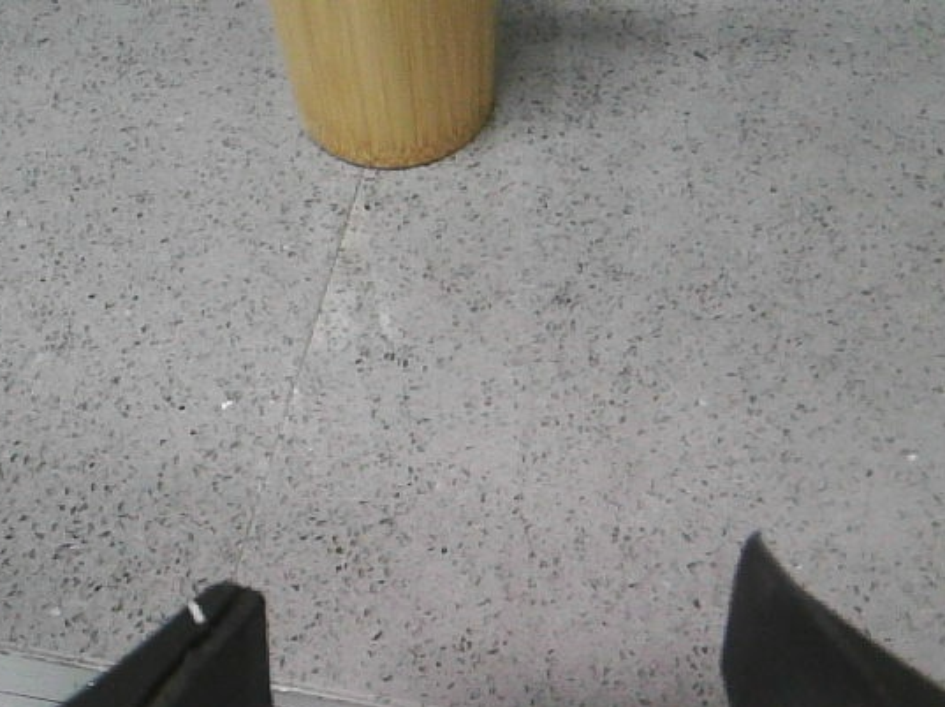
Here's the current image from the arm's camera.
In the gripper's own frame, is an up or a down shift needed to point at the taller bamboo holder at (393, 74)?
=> up
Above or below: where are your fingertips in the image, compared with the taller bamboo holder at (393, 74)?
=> below
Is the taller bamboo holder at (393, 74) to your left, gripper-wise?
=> yes
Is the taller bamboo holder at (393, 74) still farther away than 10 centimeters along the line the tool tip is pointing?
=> yes
